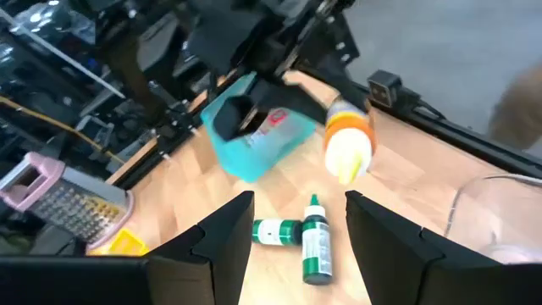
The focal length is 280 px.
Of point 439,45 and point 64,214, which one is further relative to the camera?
point 439,45

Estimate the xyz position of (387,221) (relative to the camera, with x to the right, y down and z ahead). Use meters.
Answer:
(0.032, 0.019, 0.078)

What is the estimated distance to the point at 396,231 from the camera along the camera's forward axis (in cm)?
7.1

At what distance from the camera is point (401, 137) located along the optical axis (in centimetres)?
39.8

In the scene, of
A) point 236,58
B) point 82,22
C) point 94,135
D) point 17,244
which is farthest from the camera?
point 17,244

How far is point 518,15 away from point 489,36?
166mm

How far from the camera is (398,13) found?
6.602 feet

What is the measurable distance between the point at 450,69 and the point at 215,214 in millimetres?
1750

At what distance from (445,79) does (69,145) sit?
99.42 inches

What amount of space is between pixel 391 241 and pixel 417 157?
0.34 metres

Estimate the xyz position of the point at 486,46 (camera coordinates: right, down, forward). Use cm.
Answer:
(112.1, -57.5, 142.8)

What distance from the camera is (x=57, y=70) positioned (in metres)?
1.01

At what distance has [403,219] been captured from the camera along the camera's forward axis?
0.08 meters

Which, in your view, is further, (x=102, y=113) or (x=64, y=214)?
(x=102, y=113)

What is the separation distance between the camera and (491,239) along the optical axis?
270 millimetres

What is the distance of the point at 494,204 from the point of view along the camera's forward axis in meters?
0.29

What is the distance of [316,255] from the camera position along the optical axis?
12.82 inches

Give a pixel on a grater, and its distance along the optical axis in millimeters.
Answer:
[58,194], 606 millimeters
